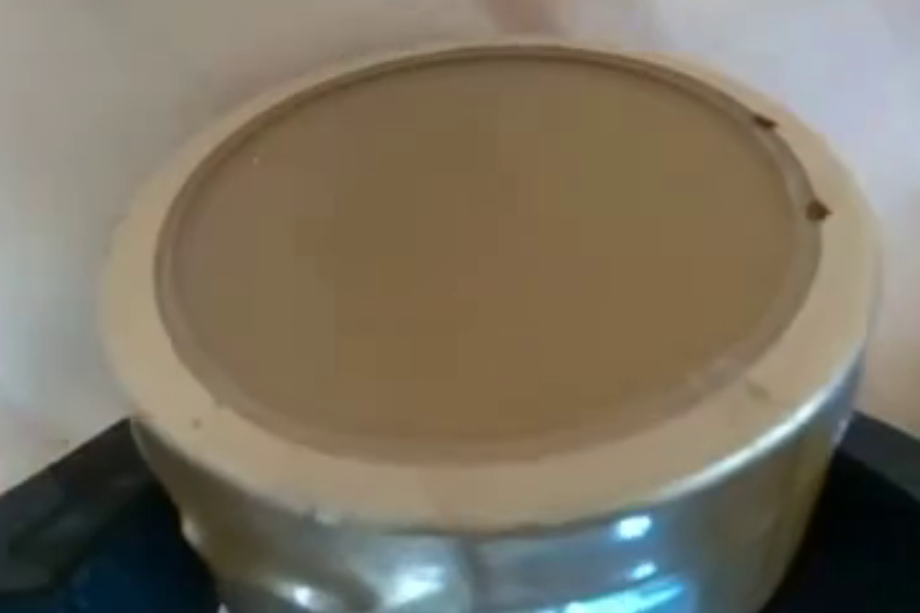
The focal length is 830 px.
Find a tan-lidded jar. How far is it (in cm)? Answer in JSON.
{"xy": [494, 292], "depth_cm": 7.3}
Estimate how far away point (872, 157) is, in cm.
11.7
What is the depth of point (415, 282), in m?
0.075
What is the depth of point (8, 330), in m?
0.105
